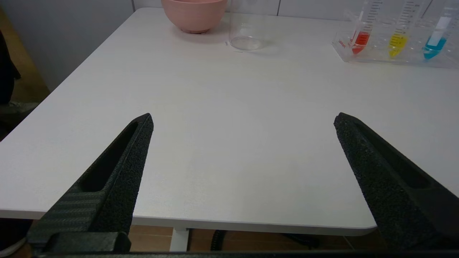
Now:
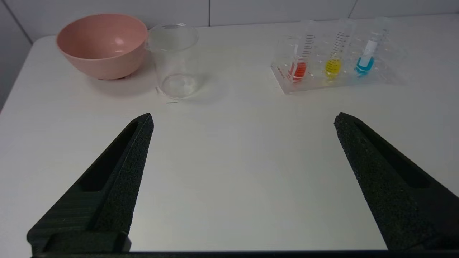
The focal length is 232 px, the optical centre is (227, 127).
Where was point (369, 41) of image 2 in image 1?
[442, 17]
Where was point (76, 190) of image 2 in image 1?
on the gripper
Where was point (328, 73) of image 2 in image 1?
[392, 47]
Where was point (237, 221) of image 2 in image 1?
[287, 131]
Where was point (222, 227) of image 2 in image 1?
[272, 132]
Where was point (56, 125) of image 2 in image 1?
[144, 52]
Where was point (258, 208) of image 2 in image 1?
[309, 126]
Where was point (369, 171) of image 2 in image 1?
on the gripper
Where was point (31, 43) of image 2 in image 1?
[134, 10]
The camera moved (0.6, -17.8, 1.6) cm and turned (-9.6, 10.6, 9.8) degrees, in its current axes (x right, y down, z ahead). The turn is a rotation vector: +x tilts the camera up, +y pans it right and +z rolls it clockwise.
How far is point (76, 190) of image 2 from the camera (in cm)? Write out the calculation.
Same point in image 1: it moves with the camera, so can't triangulate
Depth by eye ≈ 7.2 cm
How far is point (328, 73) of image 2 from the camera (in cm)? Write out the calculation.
Same point in image 1: (392, 47)
Lens distortion: small
With the camera's turn undone = (392, 47) rotated by (9.6, -10.6, -9.8) degrees = (326, -12)
Shift in y = -12 − 73 = -85 px
Pixels from centre = -12 − 127 = -139 px
Depth = (focal length × move down − pixels from centre × move ahead) ÷ shift = (232 × (-17.8) − (-139) × 1.6) ÷ (-85) = (-4129.6 − (-222.4)) ÷ (-85) = -3907.2 ÷ (-85) = 46.0 cm
